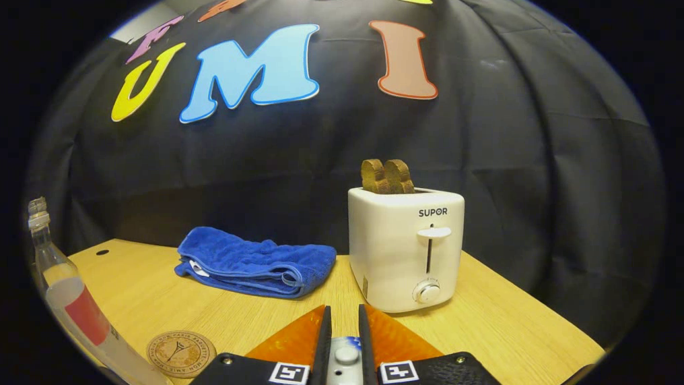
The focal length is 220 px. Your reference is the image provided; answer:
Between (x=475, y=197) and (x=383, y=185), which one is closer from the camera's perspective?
(x=383, y=185)

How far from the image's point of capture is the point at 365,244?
0.260 meters

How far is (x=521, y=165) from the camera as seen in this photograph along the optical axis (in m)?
0.376

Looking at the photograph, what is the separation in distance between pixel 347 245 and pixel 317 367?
41.3 cm

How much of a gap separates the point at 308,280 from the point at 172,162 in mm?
468

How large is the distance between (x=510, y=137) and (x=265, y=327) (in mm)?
652

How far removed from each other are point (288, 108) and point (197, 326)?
47.2 centimetres

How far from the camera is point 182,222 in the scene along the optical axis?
1.426 ft

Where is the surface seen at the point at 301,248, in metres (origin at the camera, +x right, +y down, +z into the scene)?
(-0.083, 0.128, 0.415)

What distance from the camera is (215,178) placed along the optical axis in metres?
0.427

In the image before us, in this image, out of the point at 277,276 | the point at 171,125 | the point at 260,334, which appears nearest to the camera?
the point at 260,334

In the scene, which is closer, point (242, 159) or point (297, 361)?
point (297, 361)

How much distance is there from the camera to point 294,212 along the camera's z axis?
1.490ft

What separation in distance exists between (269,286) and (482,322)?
30.5 cm

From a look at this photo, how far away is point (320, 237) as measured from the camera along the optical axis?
0.463 m

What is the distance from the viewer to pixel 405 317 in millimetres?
219

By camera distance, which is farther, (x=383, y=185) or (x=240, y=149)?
(x=240, y=149)

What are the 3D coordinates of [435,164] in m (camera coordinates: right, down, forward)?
(0.222, -0.080, 0.472)

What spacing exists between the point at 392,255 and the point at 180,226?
0.525 meters

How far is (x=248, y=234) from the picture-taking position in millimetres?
451

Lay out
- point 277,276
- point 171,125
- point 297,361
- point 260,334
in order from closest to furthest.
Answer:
point 297,361
point 260,334
point 277,276
point 171,125

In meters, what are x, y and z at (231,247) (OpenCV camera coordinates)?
(-0.240, 0.129, 0.407)

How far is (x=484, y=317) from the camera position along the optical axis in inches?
7.25
